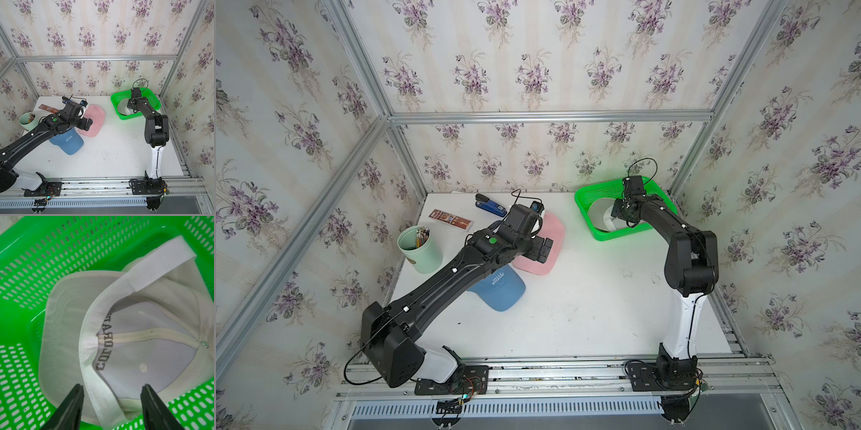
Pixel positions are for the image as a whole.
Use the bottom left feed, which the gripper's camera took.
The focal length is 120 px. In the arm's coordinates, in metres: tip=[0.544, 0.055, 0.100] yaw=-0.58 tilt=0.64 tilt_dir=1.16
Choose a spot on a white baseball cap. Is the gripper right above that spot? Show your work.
White baseball cap: at (141, 345)
Where the gripper would land: (116, 374)
Offset right in the image ≈ 0.030 m
Offset up in the image ≈ 0.033 m
Image right, in the arm's axes = (cos(yaw), sin(yaw)) = (cos(-0.58), sin(-0.58)) = (0.836, -0.548)
Image up, in the arm's axes = (-sin(yaw), cos(yaw)) = (0.548, 0.836)
Move = offset right × image right + offset up × image up = 0.030 × (0.836, -0.548) + 0.033 × (0.548, 0.836) = (0.043, 0.011) m
Target = tip + move = (0.544, 0.055) + (0.043, 0.011) = (0.587, 0.066) m
Distance to move = √(0.043² + 0.011²) = 0.044 m
Lined up (within 0.02 m)? 0.044 ≥ 0.02, so no
